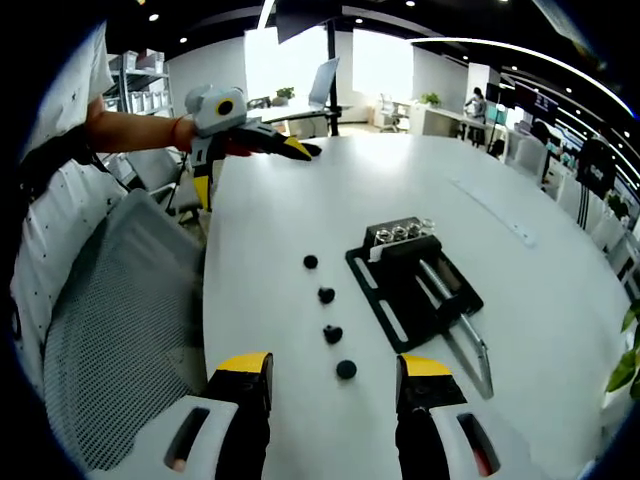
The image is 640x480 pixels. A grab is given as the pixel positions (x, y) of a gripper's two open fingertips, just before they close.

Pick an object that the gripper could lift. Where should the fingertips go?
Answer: [[321, 310], [329, 285]]

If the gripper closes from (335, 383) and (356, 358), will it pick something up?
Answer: Yes

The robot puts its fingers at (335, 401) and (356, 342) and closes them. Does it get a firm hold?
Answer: Yes

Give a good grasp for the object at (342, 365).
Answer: [[326, 366], [367, 374]]

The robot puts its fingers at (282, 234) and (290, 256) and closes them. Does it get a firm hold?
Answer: No

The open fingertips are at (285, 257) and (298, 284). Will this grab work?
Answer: No

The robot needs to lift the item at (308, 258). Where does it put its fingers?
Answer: [[304, 251], [318, 277]]

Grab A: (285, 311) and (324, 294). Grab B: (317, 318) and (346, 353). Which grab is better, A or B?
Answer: B

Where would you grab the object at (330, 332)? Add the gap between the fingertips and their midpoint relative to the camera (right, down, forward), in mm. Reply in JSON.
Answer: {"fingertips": [[313, 333], [353, 334]], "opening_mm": 41, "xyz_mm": [4, 80, 207]}

